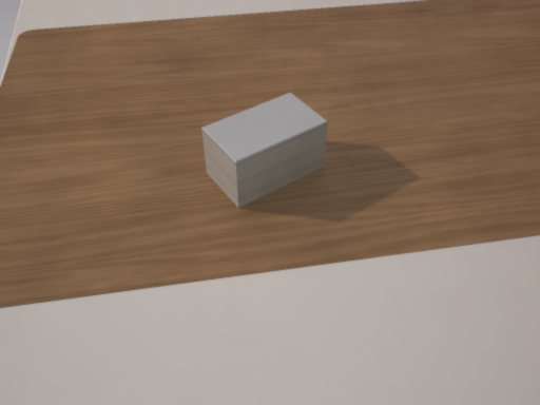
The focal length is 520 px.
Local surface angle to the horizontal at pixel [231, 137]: 0 degrees
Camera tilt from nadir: 44 degrees
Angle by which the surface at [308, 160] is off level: 90 degrees
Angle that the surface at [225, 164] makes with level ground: 90 degrees
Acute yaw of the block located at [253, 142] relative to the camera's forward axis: 55 degrees
